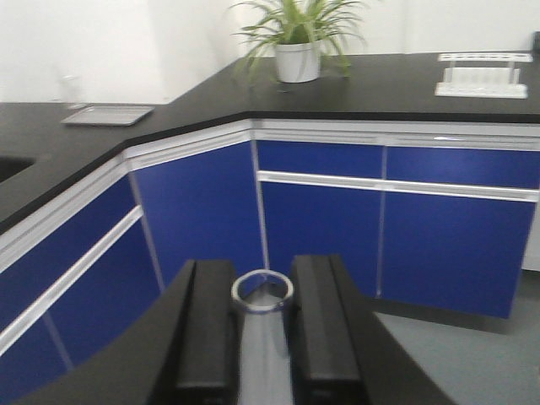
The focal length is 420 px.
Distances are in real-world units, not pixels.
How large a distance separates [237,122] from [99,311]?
63.3 centimetres

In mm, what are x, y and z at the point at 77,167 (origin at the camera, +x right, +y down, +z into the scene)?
(-421, -38, 950)

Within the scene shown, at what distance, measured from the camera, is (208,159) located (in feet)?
4.067

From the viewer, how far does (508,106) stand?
104.3 cm

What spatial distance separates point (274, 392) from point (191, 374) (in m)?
0.021

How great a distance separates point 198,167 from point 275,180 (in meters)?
0.253

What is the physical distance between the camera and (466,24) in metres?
1.576

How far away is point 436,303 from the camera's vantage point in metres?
1.371

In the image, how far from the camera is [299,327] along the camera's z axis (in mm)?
96

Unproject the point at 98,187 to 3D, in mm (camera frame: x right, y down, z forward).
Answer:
(-405, 9, 1032)

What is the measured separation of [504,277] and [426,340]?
1.107 ft

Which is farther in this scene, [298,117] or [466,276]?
[466,276]

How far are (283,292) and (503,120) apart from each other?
108.5 centimetres

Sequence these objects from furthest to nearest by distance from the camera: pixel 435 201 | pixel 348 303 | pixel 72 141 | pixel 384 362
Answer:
1. pixel 435 201
2. pixel 72 141
3. pixel 348 303
4. pixel 384 362

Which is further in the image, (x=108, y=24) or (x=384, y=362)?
(x=108, y=24)

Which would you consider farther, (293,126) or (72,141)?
(293,126)

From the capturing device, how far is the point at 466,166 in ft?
3.669

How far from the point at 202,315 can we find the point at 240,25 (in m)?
1.883

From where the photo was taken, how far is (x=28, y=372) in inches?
34.06

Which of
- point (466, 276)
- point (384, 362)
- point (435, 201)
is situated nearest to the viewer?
point (384, 362)

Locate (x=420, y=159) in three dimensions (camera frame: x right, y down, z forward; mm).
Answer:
(435, -67, 1147)

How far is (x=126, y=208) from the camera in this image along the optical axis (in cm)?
115.1

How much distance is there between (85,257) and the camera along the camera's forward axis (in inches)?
39.67
